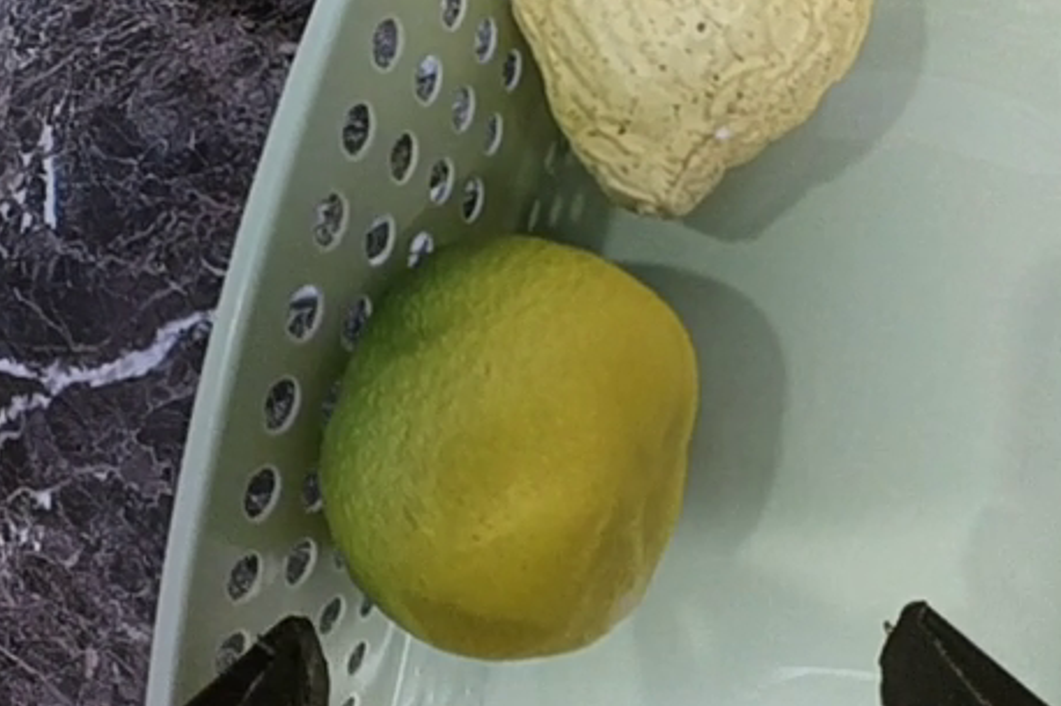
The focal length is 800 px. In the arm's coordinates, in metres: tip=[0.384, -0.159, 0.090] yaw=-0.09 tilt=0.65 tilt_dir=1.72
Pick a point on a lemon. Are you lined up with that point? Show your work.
Lemon: pixel (508, 434)
Spot straight below the gripper: (639, 607)
Offset right in the image ≈ -0.014 m
Offset up in the image ≈ 0.030 m
Image right, in the arm's axes = (cos(yaw), sin(yaw)) = (cos(-0.09), sin(-0.09)) = (0.996, -0.090)
Image up, in the arm's axes = (-sin(yaw), cos(yaw)) = (0.090, 0.996)
Move = offset right · image right + offset up · image up = -0.014 · (0.996, -0.090) + 0.030 · (0.090, 0.996) = (-0.011, 0.031) m
Goal = tip + move = (0.384, -0.159) + (-0.011, 0.031) = (0.373, -0.128) m
Length of the move = √((-0.011)² + 0.031²) = 0.033 m
Lined up (within 0.02 m)? 0.033 ≥ 0.02, so no
